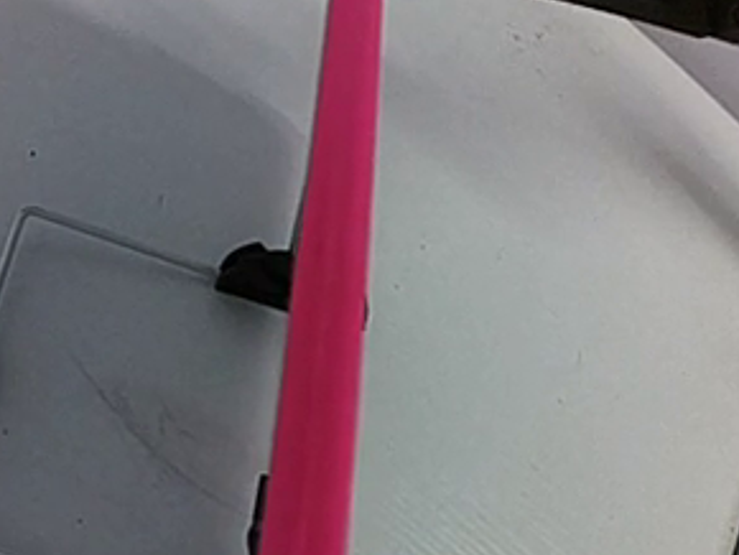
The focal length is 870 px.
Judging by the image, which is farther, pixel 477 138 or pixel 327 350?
pixel 477 138

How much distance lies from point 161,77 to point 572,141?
289 millimetres

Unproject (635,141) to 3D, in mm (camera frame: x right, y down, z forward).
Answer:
(203, -104, 636)

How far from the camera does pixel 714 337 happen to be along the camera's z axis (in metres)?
0.560

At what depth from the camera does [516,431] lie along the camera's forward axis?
0.440 meters

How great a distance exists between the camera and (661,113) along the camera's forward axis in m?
0.677

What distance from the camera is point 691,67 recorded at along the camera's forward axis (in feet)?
2.492

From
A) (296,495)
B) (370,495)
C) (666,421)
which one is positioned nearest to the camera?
(296,495)

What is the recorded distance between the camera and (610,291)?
53.0 centimetres

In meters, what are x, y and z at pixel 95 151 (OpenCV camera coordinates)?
(-0.135, -0.064, 0.413)

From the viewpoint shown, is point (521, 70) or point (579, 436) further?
point (521, 70)

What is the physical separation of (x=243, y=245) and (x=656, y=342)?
0.274 m

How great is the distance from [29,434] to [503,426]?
0.234 m

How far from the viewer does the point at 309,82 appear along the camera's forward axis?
50.5 centimetres

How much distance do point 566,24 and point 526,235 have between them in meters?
0.254

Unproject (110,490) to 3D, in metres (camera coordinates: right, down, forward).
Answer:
(-0.104, 0.086, 0.331)

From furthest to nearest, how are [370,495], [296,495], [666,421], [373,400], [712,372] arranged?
[712,372] > [666,421] > [373,400] > [370,495] > [296,495]

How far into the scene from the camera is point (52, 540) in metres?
0.310

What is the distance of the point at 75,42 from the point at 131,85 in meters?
0.042

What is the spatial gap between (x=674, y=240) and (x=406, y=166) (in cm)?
21.9

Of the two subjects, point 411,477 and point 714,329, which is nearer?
point 411,477

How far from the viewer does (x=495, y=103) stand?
0.577 meters

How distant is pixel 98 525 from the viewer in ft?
1.054
